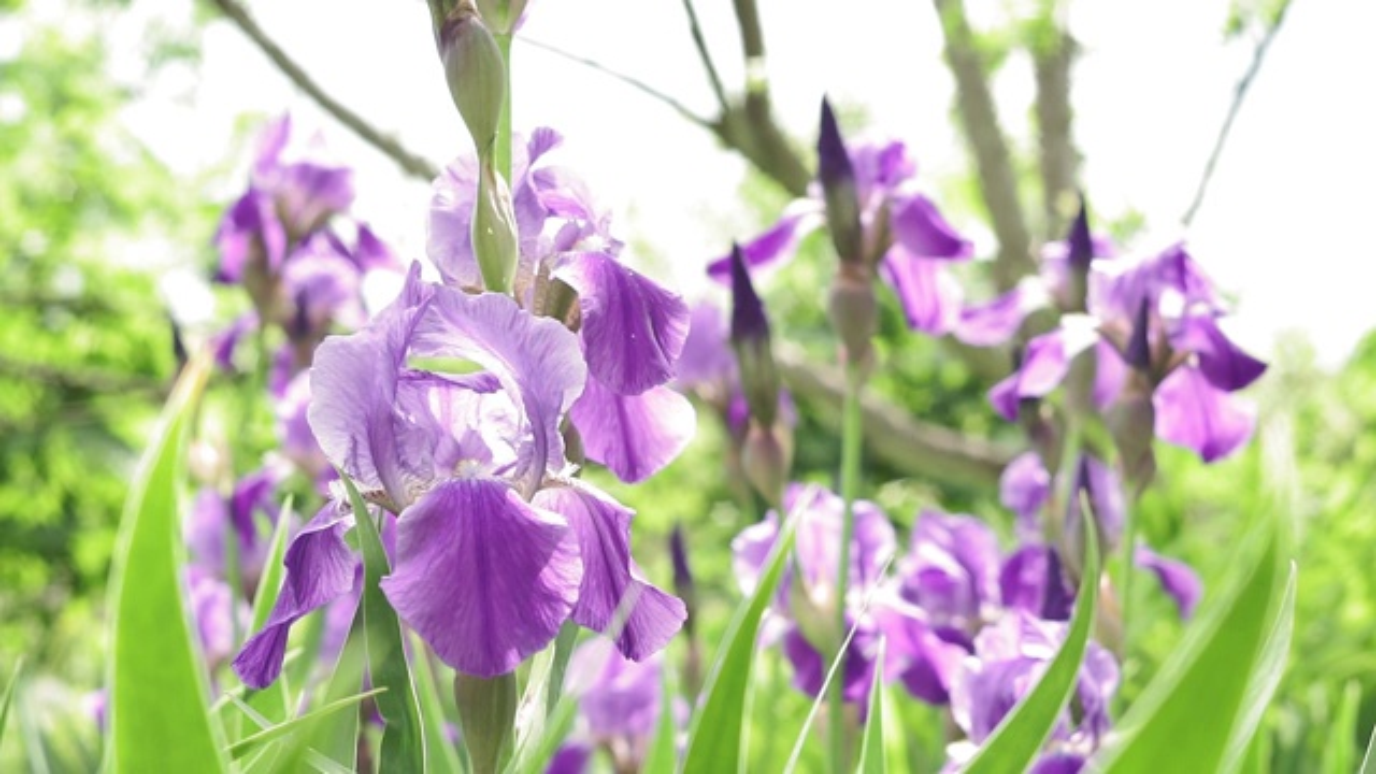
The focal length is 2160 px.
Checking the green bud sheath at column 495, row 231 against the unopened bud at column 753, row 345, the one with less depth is the green bud sheath.
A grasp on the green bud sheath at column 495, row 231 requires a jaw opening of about 0.5 inches.
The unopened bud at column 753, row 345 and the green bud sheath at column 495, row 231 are 13.1 inches apart.
